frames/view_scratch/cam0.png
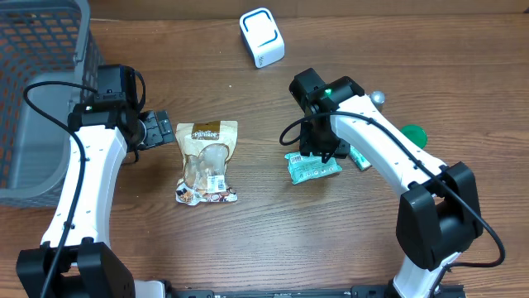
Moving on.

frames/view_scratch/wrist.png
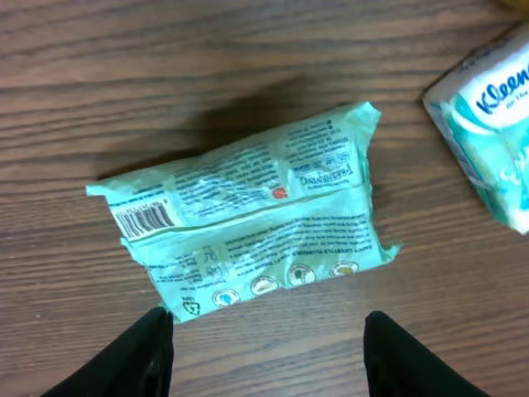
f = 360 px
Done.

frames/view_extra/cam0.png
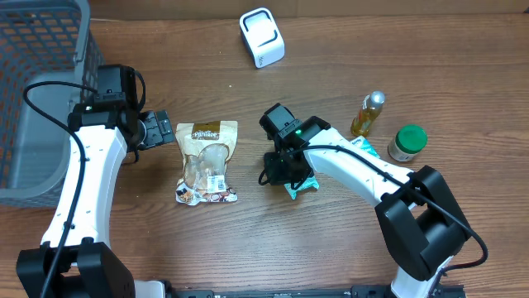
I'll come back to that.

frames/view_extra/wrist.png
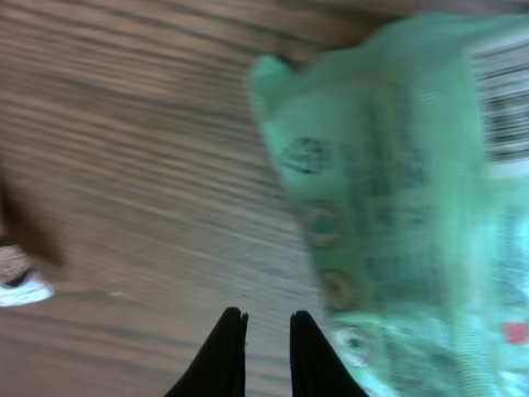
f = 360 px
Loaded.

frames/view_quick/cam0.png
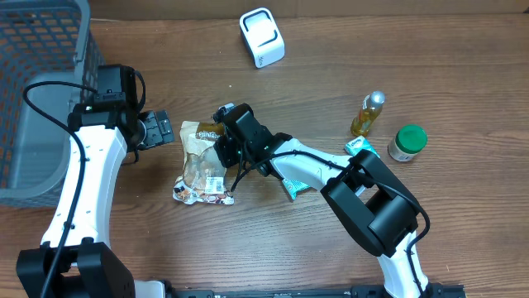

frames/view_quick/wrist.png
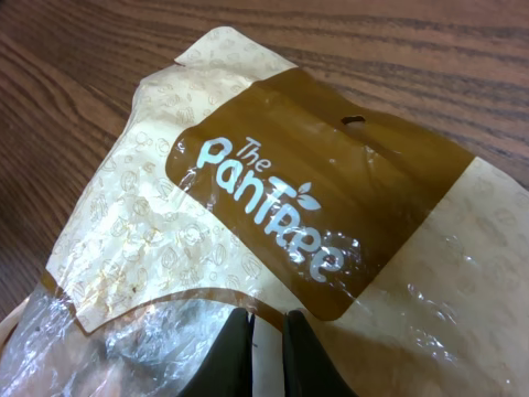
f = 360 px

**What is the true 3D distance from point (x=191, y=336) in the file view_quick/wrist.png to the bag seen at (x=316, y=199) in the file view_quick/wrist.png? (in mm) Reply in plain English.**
Estimated: 51mm.

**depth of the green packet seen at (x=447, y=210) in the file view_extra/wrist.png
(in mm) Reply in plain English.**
Its depth is about 82mm.

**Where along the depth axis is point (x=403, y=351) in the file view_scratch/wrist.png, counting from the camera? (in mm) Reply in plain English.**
Depth: 69mm.

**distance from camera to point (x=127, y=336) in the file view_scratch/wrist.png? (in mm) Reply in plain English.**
Somewhere near 77mm.

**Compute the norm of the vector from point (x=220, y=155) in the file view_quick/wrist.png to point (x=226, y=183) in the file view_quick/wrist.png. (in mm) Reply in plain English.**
Roughly 9mm in a straight line.

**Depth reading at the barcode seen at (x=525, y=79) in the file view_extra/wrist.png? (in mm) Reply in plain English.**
70mm or so.

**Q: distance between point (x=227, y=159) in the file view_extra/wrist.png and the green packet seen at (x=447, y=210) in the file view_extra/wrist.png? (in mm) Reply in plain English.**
Close to 68mm.

